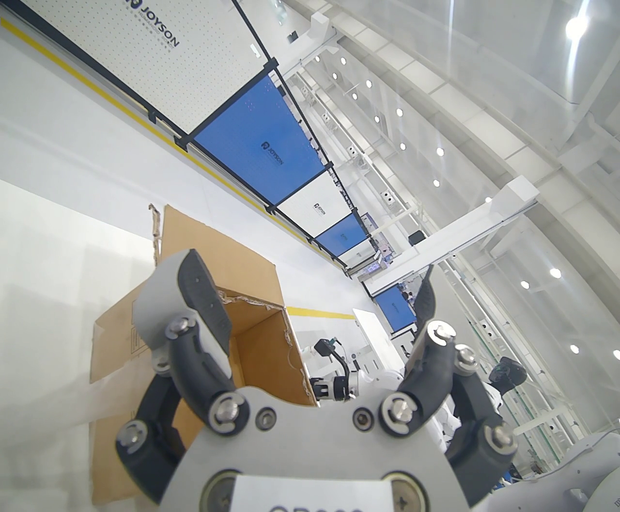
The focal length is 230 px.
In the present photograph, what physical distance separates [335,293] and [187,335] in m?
3.825

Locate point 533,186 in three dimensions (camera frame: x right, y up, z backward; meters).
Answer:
(3.739, 1.197, -3.762)

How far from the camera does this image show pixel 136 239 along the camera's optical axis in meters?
0.484

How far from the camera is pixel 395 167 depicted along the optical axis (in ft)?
21.219

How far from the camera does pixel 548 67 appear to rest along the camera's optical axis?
3.028m

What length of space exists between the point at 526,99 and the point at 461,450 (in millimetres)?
5730

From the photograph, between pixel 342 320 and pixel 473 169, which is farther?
pixel 473 169

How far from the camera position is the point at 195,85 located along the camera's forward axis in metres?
1.743

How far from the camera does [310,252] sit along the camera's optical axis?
382.8cm

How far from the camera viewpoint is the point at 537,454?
15.275ft

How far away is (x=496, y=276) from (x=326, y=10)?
821.7 centimetres

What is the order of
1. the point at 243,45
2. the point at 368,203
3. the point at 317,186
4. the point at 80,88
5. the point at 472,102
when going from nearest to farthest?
the point at 80,88 → the point at 243,45 → the point at 317,186 → the point at 472,102 → the point at 368,203

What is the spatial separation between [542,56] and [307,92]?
5.095 meters

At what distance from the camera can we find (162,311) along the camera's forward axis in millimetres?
82

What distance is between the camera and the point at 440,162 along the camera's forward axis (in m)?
5.426

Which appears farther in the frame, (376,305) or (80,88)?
(376,305)

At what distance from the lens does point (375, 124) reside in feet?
21.642

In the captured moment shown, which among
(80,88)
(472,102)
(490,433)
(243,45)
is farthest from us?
(472,102)

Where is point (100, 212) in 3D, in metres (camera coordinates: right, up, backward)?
(-1.031, 0.210, -1.059)

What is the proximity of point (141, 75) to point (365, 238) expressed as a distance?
4.001 metres

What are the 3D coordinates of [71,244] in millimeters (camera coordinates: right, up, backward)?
(-409, 19, -365)

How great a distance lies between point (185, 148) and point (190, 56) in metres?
0.711

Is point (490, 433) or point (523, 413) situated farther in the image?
point (523, 413)
